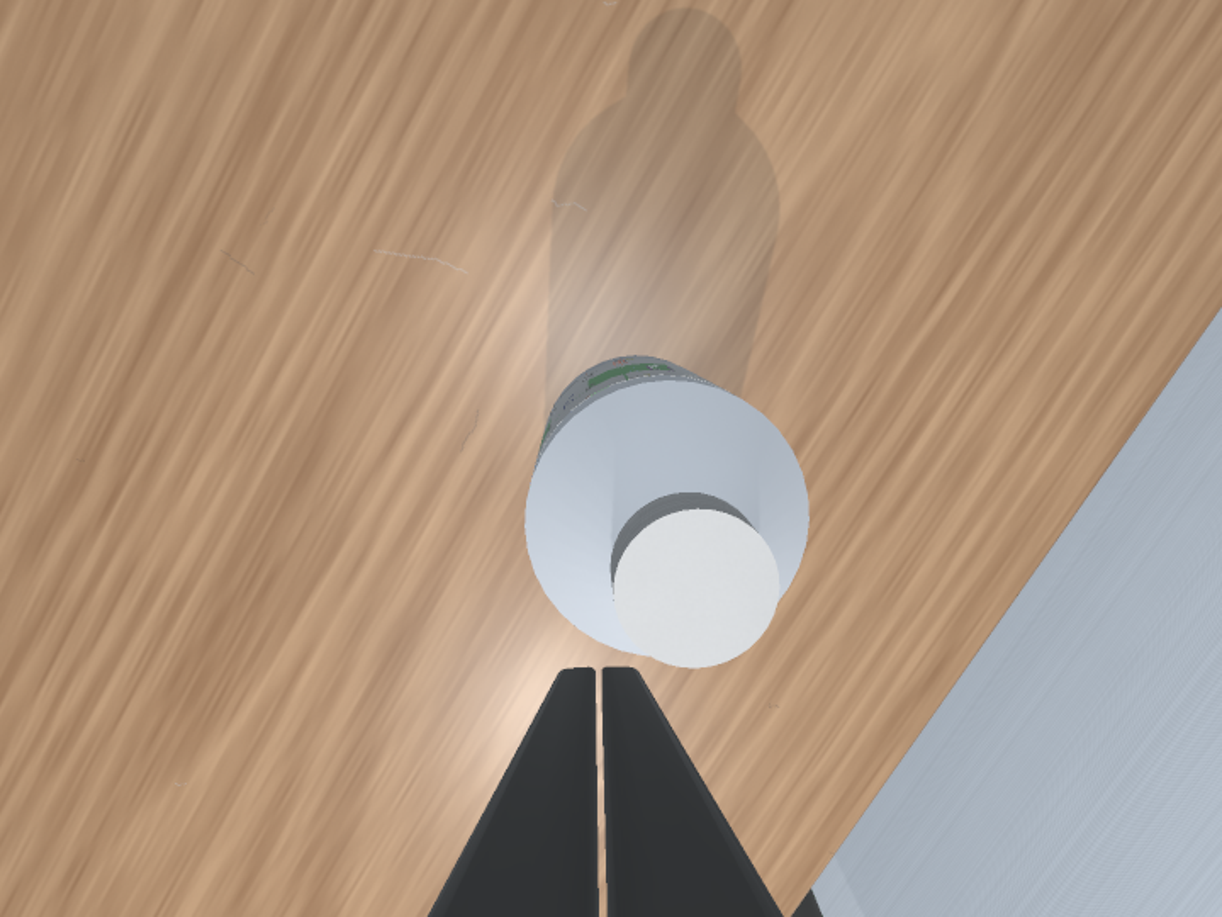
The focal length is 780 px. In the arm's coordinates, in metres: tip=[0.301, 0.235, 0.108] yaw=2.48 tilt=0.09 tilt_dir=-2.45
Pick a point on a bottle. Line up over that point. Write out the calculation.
Bottle: at (678, 534)
Going straight down, the gripper lands at: (591, 564)
Offset right in the image ≈ 0.015 m
Offset up in the image ≈ 0.013 m
Image right, in the arm's axes = (cos(yaw), sin(yaw)) = (cos(2.48), sin(2.48)) = (-0.789, 0.614)
Image up, in the arm's axes = (-sin(yaw), cos(yaw)) = (-0.614, -0.789)
Move = offset right * image right + offset up * image up = 0.015 * (-0.789, 0.614) + 0.013 * (-0.614, -0.789) = (-0.020, -0.001) m
Target = tip + move = (0.301, 0.235) + (-0.020, -0.001) = (0.281, 0.234) m
Distance to move = sqrt((-0.020)^2 + (-0.001)^2) = 0.02002 m
Lined up already (within 0.02 m)? 0.02002 >= 0.02, so no
